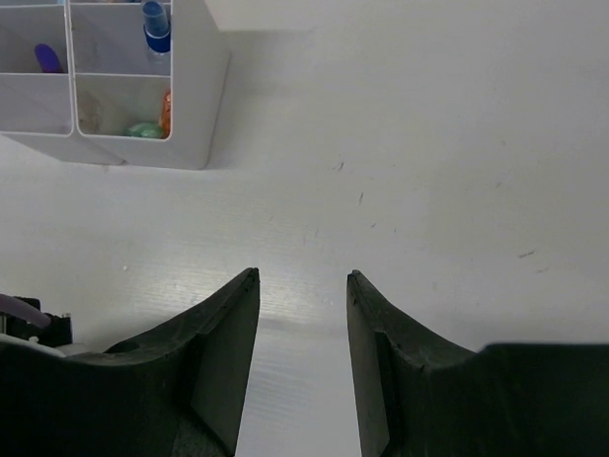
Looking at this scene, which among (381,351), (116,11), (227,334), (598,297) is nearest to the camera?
(381,351)

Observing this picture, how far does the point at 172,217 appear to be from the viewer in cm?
39.0

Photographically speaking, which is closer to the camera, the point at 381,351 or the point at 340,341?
the point at 381,351

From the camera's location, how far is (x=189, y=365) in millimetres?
72

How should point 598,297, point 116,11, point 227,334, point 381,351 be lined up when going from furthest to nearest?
point 116,11 → point 598,297 → point 227,334 → point 381,351

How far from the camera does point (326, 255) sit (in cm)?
35.0

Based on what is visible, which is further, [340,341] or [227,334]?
[340,341]

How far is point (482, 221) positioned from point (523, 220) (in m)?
0.034

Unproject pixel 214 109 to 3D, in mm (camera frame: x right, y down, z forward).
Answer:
(-91, -121, 395)

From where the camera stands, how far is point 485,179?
1.105ft

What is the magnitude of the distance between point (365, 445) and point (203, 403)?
4.2cm

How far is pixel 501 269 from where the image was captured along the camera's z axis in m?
0.317

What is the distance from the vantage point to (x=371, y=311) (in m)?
0.100

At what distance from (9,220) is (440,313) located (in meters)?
0.456

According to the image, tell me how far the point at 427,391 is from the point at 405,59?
1.278 feet

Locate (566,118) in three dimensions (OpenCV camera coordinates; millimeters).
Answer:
(233, -98, 334)

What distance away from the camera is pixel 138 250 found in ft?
1.275

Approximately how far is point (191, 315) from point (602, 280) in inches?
13.21

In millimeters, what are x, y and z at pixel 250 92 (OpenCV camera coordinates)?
(-56, -142, 405)

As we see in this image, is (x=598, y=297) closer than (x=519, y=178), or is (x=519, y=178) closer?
(x=598, y=297)

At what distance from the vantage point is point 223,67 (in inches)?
16.07

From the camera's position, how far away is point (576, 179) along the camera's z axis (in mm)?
321

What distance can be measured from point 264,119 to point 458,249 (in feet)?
0.738
